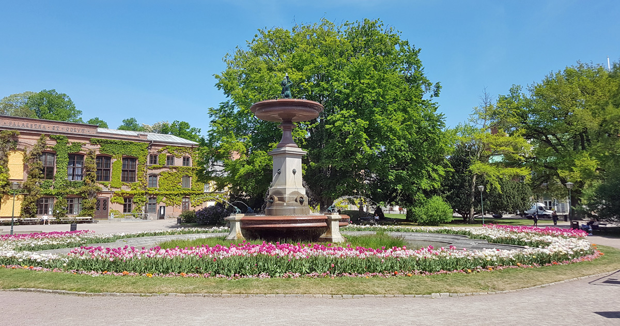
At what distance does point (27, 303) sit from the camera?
22.5 ft

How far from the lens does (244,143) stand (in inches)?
1061

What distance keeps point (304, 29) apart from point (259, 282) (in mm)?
28082

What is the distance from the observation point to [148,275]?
8.73 m

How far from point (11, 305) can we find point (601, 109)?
3545cm

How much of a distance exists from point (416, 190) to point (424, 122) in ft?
15.7

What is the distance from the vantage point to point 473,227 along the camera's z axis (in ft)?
75.7

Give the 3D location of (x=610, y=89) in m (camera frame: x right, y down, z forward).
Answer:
(22.96, -5.62, 30.52)

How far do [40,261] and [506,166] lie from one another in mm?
34591

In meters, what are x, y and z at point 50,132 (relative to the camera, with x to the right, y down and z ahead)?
(-26.29, -3.06, 40.50)

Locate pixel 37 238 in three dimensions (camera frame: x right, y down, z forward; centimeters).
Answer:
(-1078, 298, 1585)

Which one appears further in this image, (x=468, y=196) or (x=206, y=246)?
(x=468, y=196)

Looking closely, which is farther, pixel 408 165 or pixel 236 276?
pixel 408 165

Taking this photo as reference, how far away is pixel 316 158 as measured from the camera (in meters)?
27.8

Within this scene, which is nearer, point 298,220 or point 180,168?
point 298,220

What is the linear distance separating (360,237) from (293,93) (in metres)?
15.0

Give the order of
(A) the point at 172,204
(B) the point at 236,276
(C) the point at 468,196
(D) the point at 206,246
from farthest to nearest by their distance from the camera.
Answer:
(A) the point at 172,204 → (C) the point at 468,196 → (D) the point at 206,246 → (B) the point at 236,276

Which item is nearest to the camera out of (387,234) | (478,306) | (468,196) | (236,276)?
(478,306)

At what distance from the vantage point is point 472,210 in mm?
34906

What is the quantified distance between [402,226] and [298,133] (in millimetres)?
8337

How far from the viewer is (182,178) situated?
47688 mm

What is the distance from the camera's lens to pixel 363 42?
95.2 feet

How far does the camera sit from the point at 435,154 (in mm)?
29547
